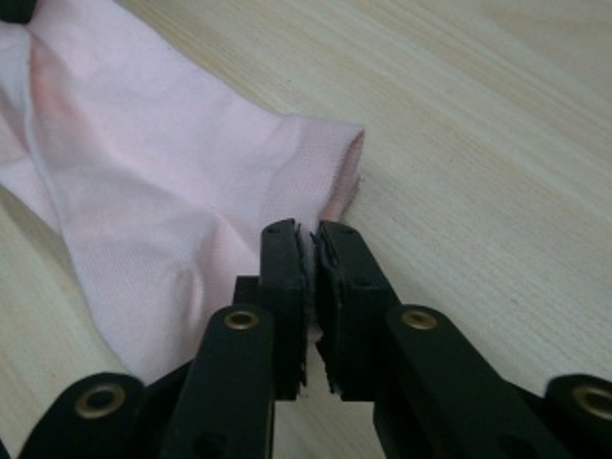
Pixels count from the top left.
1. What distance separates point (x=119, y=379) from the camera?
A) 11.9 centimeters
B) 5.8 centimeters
B
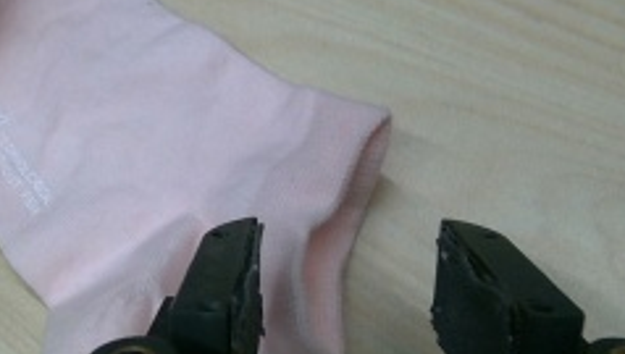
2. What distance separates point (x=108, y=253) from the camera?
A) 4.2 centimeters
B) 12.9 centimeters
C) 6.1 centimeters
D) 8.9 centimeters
B
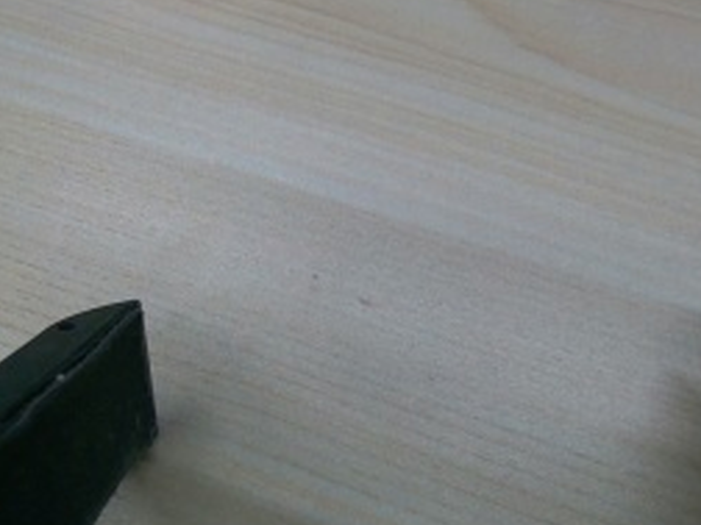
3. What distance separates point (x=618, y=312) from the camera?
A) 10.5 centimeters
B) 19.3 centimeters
A
